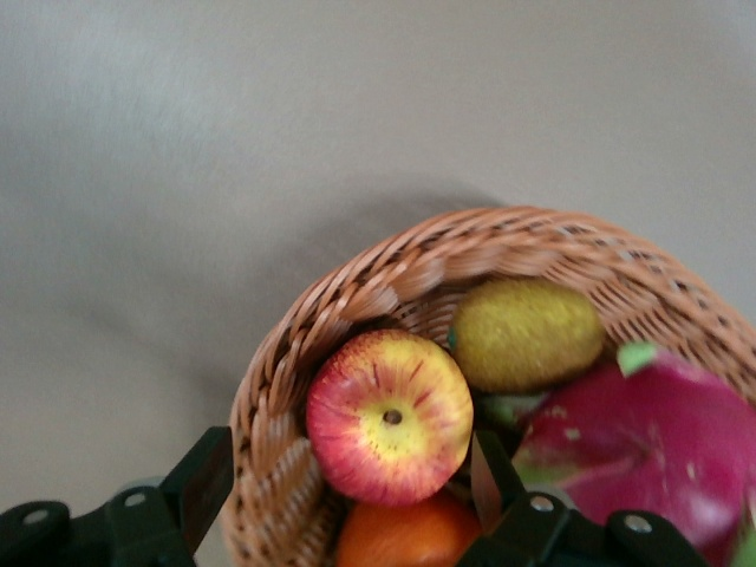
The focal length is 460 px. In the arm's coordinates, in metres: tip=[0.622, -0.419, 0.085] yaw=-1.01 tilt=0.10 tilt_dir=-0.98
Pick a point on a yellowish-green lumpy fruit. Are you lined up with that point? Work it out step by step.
Yellowish-green lumpy fruit: at (526, 333)
Where the gripper would land: (351, 446)
Gap right in the image ≈ 0.073 m
Gap up in the image ≈ 0.041 m
Image right, in the arm's axes = (cos(yaw), sin(yaw)) = (cos(-1.01), sin(-1.01)) = (0.532, -0.847)
Image up, in the arm's axes = (-sin(yaw), cos(yaw)) = (0.847, 0.532)
Move = gap right * image right + gap up * image up = 0.073 * (0.532, -0.847) + 0.041 * (0.847, 0.532) = (0.074, -0.040) m
Target = tip + move = (0.622, -0.419) + (0.074, -0.040) = (0.696, -0.459) m
Length of the move = sqrt(0.074^2 + (-0.040)^2) = 0.084 m
Lined up (within 0.02 m)? 0.084 >= 0.02, so no
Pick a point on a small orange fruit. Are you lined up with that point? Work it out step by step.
Small orange fruit: at (402, 538)
Where the gripper would land: (351, 446)
Gap right in the image ≈ 0.020 m
Gap up in the image ≈ -0.042 m
Image right, in the arm's axes = (cos(yaw), sin(yaw)) = (cos(-1.01), sin(-1.01)) = (0.532, -0.847)
Image up, in the arm's axes = (-sin(yaw), cos(yaw)) = (0.847, 0.532)
Move = gap right * image right + gap up * image up = 0.020 * (0.532, -0.847) + (-0.042) * (0.847, 0.532) = (-0.025, -0.039) m
Target = tip + move = (0.622, -0.419) + (-0.025, -0.039) = (0.597, -0.458) m
Length of the move = sqrt((-0.025)^2 + (-0.039)^2) = 0.046 m
Lined up (within 0.02 m)? 0.046 >= 0.02, so no
